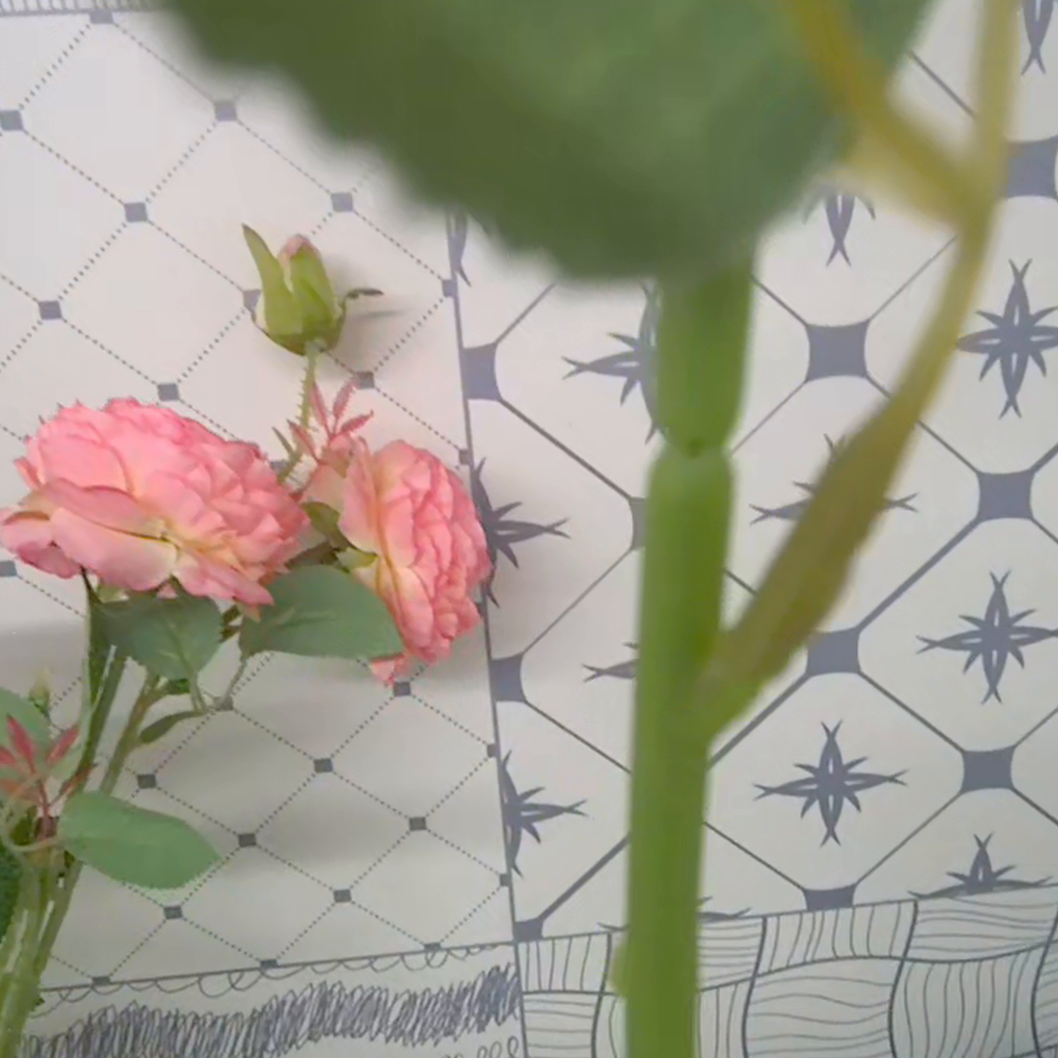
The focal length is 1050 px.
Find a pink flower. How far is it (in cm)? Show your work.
Pixel: (412, 518)
Endpoints: (356, 569), (484, 540)
Size in pixels = sqrt((484 - 356)^2 + (569 - 540)^2) = 131 px
Actual size: about 4.0 cm
Distance = focal length * actual size / size in pixels = 1050 * 4.0 / 131 = 32.1 cm
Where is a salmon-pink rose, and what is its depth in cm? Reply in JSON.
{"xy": [151, 506], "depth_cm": 26.6}
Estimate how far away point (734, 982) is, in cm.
47.2
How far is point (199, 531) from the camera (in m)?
0.270
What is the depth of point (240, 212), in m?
0.357
